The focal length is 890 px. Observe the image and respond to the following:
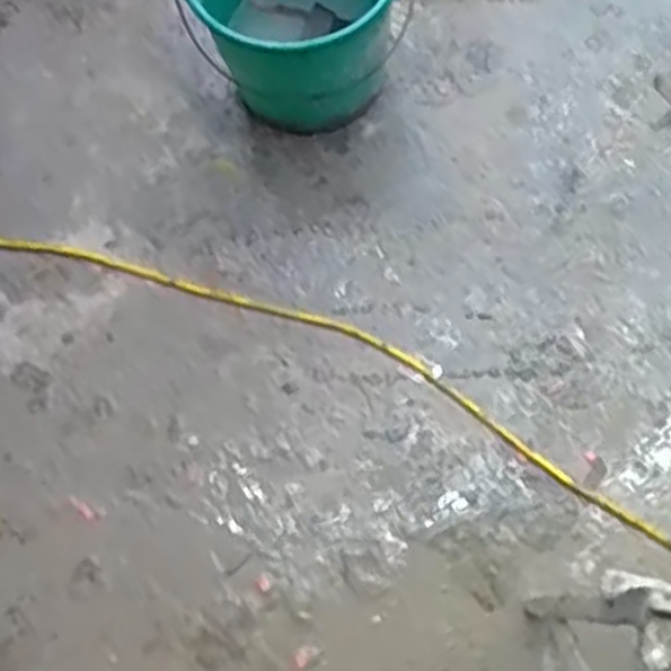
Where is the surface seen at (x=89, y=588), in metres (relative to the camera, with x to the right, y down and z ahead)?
(-0.302, 0.308, 1.190)

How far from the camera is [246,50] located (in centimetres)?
115.4

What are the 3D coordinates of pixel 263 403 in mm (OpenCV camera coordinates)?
(-95, 88, 1237)

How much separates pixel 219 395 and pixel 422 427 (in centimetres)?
27.9

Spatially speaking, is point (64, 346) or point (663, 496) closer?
point (663, 496)

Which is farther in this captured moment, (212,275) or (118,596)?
(212,275)

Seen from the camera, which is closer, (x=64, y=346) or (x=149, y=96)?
(x=64, y=346)

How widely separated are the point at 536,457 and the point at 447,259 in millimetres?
304

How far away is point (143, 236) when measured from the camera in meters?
1.344

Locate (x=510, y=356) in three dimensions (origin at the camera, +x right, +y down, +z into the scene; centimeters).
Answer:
(24.0, 2.8, 122.3)

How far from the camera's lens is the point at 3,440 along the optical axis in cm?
123.7

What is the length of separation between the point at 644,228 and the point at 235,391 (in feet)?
2.079

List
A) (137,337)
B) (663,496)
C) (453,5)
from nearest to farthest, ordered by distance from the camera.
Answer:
(663,496)
(137,337)
(453,5)

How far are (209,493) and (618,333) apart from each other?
1.926ft

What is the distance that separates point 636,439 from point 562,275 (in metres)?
0.247

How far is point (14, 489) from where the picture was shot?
121.8 cm

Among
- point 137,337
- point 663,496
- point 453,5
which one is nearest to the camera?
point 663,496

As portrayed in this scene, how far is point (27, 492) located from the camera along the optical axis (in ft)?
3.992

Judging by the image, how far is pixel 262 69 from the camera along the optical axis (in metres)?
1.196

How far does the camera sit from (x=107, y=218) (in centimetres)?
134.8

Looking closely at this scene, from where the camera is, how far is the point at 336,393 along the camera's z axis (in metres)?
1.232

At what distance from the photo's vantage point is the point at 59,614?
3.912 feet

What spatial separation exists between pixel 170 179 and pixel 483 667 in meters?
0.809
